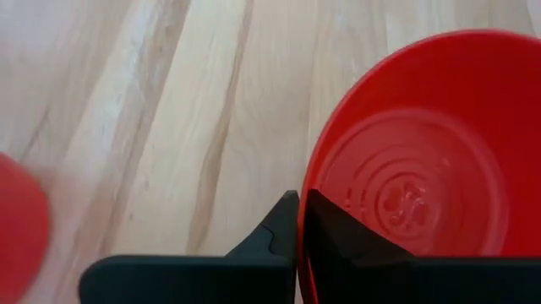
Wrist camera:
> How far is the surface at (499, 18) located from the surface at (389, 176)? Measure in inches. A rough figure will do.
About 5 in.
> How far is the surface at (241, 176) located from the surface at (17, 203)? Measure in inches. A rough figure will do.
About 4 in.
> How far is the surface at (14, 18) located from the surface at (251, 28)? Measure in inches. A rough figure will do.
About 7 in.
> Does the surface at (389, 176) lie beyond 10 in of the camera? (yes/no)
No.
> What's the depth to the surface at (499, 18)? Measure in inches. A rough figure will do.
About 7 in.
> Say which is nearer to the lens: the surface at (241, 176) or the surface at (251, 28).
The surface at (241, 176).
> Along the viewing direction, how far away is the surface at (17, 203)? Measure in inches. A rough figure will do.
About 5 in.
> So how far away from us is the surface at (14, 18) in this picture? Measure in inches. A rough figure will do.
About 8 in.
